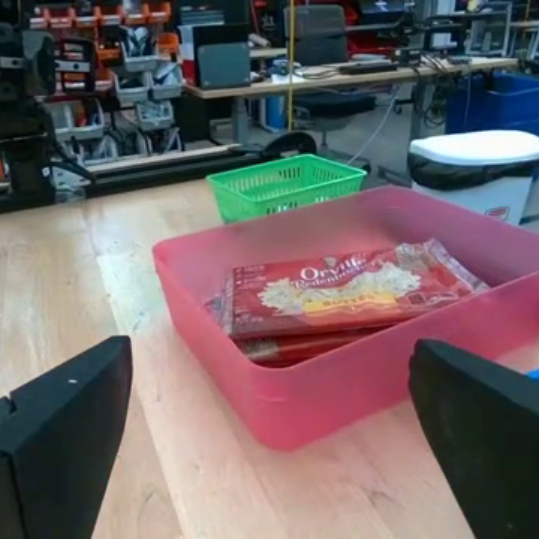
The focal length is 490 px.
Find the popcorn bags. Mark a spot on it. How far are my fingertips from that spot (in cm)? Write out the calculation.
Where the fingertips would meet: pixel (267, 356), depth ≈ 10.9 cm
Popcorn bags: pixel (348, 292), depth ≈ 33.9 cm
Forward = object depth - fingertip depth = 33.9 - 10.9 = 23.0 cm
Right of the fingertips ≈ 7.9 cm
Down from the fingertips ≈ -0.5 cm
Distance = √(forward² + right² + down²) = √(23.0² + 7.9² + (-0.5)²) = 24.3 cm
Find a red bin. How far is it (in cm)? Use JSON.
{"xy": [369, 385], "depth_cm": 27.6}
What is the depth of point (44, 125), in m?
0.65
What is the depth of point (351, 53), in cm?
344.9
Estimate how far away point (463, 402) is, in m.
0.09
